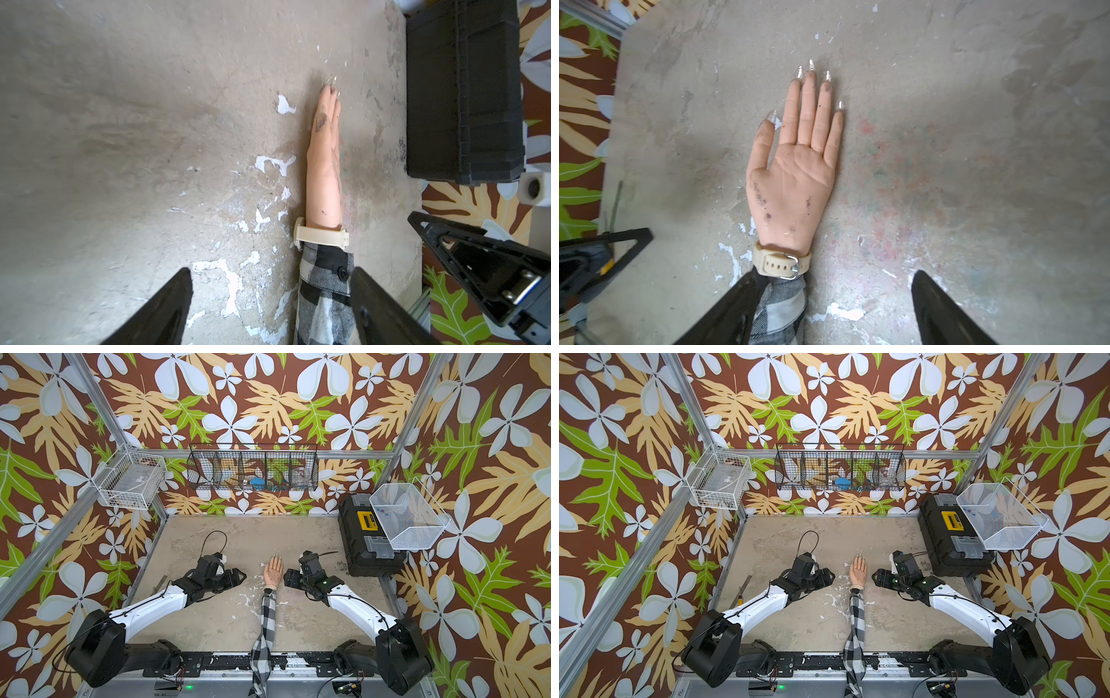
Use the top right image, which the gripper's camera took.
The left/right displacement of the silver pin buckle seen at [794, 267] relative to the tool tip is 4 cm to the left.
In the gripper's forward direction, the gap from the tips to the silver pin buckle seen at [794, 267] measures 6 cm.
